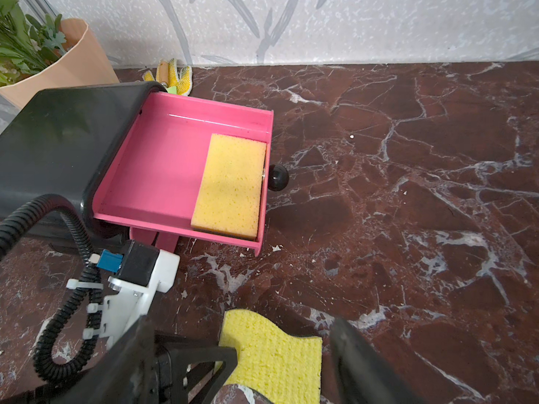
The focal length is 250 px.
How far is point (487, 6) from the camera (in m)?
0.41
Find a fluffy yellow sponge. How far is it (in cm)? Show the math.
Position in the image: (226, 213)
Edge pixels: (202, 179), (260, 191)
Apparent size = √((260 − 202)² + (191 − 179)²) = 59 px
Actual size ≈ 6.8 cm
Depth = focal length × actual size ÷ apparent size = 250 × 6.8 ÷ 59 = 28.8 cm
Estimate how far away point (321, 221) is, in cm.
35.7
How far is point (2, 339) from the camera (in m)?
0.38
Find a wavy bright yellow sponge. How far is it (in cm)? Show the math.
Position in the image: (277, 369)
Edge pixels: (219, 340), (320, 379)
Apparent size = √((320 − 219)² + (379 − 340)²) = 108 px
Actual size ≈ 11.2 cm
Depth = focal length × actual size ÷ apparent size = 250 × 11.2 ÷ 108 = 25.9 cm
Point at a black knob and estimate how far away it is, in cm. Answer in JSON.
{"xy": [277, 182], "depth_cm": 28.7}
